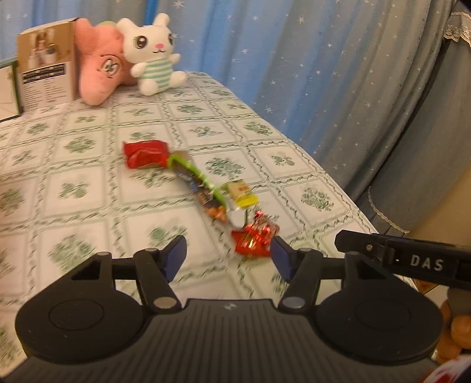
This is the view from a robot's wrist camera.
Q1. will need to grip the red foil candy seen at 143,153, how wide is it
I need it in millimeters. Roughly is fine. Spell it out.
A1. thirty-two millimetres

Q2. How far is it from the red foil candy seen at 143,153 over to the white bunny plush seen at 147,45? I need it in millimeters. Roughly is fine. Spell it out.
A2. two hundred sixty-three millimetres

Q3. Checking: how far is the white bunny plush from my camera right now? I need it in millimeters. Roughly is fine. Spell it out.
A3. three hundred forty-five millimetres

